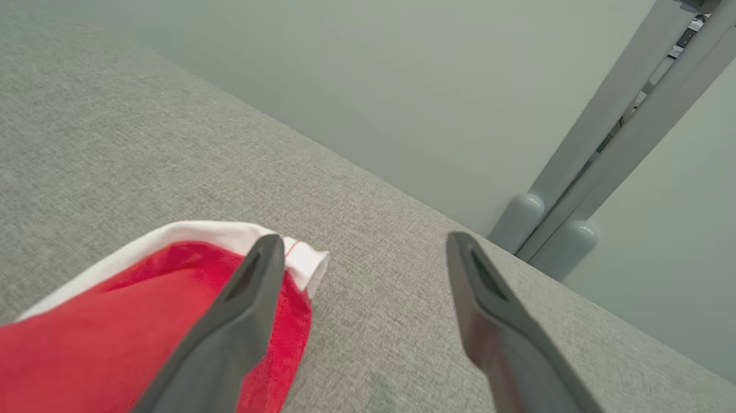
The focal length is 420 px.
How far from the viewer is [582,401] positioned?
6.6cm

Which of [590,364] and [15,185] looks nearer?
[15,185]

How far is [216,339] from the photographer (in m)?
0.072

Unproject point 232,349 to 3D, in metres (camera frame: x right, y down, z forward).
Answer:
(-0.025, 0.026, 0.074)

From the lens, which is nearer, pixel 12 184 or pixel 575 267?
pixel 12 184

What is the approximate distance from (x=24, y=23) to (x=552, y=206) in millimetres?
534

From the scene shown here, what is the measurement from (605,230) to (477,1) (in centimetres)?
28.1

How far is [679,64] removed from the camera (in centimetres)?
36.4

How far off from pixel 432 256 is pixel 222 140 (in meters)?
0.153

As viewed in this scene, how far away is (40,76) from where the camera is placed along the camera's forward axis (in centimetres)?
26.2

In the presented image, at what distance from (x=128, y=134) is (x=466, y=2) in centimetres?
33.5

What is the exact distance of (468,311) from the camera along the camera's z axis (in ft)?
0.288

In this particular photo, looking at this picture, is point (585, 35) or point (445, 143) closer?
point (585, 35)

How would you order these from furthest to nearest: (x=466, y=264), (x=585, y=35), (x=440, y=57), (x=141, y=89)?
(x=440, y=57) → (x=585, y=35) → (x=141, y=89) → (x=466, y=264)

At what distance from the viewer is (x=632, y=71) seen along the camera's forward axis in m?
0.384

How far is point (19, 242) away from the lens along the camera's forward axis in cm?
17.3

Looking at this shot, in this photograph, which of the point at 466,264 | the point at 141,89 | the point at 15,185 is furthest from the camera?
the point at 141,89

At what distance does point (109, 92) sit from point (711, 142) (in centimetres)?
49.3

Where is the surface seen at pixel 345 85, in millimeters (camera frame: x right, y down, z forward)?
(-28, -154, 529)

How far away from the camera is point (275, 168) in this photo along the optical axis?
0.263 m

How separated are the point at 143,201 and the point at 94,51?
17.4 centimetres

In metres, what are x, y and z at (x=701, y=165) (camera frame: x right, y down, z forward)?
(0.307, -0.038, 0.389)

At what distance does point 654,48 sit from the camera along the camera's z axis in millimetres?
368
